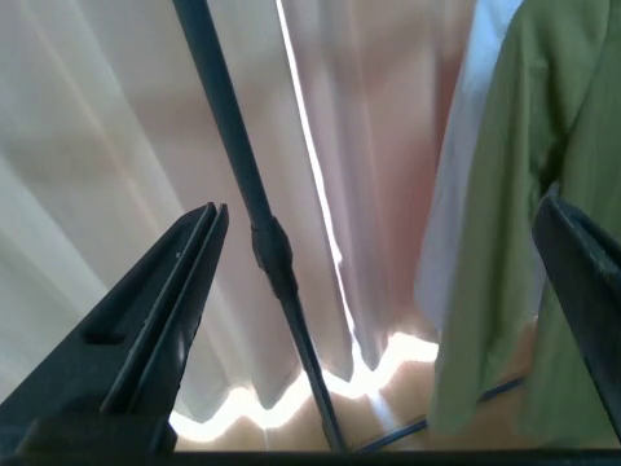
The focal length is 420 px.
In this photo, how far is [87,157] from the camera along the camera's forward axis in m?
0.617

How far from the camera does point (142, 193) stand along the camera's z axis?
0.673 meters

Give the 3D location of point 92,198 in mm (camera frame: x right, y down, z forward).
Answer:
(-325, -52, 656)

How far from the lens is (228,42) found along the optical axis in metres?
0.554

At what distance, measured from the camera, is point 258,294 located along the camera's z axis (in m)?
0.880

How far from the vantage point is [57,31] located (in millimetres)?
503

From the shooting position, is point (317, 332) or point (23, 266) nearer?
point (23, 266)

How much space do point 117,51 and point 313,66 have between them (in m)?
0.248

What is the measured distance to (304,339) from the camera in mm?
537

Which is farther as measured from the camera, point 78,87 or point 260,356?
point 260,356

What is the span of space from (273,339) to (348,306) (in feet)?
0.639

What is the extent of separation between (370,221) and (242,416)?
2.125 feet

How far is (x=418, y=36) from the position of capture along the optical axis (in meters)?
0.601

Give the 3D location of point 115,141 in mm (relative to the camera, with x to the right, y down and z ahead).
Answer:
(-269, -127, 606)

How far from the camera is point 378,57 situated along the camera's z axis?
0.621m

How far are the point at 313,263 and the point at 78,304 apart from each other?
427mm

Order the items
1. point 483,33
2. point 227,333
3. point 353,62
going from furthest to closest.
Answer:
point 227,333 > point 353,62 > point 483,33

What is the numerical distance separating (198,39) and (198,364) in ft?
2.737

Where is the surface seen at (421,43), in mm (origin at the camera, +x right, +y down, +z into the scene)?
(164, -282, 608)

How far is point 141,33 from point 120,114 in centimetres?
10.9

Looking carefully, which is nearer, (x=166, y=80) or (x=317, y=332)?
(x=166, y=80)

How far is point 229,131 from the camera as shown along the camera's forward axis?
1.107 ft

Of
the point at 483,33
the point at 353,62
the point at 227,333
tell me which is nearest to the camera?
the point at 483,33
